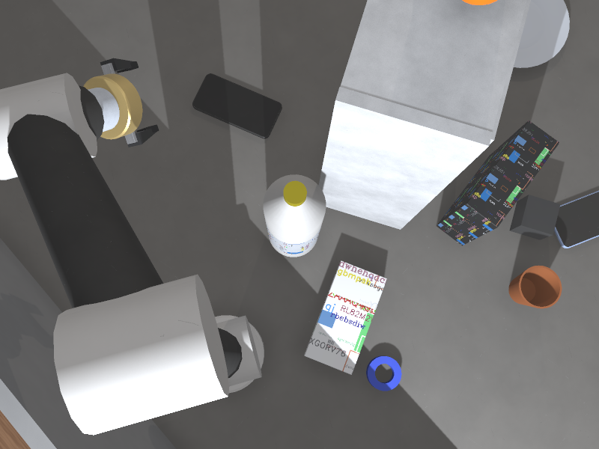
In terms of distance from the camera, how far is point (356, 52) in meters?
0.626

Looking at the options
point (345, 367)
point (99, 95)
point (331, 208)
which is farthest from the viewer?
point (331, 208)

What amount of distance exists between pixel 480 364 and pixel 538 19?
2.130 feet

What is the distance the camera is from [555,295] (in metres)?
1.010

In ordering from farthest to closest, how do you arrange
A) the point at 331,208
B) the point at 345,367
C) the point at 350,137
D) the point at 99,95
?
1. the point at 331,208
2. the point at 345,367
3. the point at 99,95
4. the point at 350,137

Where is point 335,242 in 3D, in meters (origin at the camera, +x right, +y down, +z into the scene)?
(0.064, 0.031, 1.090)

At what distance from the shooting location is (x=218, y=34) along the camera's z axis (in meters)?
1.155

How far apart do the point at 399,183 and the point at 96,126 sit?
39.0cm

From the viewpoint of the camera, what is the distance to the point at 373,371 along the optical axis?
1.033 meters

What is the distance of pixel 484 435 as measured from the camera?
103.6 cm

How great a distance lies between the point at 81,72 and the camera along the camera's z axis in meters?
1.137

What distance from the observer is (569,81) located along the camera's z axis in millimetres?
1150

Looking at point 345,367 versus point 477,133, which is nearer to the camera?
point 477,133

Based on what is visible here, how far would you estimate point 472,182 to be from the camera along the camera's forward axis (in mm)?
1063

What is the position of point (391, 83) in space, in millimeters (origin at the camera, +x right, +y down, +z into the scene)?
(93, -141, 621)

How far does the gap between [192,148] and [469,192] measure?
48.9cm

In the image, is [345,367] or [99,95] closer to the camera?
[99,95]

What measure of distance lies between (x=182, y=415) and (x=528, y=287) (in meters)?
0.630

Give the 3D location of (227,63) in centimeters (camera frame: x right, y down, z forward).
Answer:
(-13.2, -29.6, 114.5)

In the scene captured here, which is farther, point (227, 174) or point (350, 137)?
point (227, 174)

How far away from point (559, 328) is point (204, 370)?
0.821 meters

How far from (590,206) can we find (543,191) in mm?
84

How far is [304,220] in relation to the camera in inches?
32.73
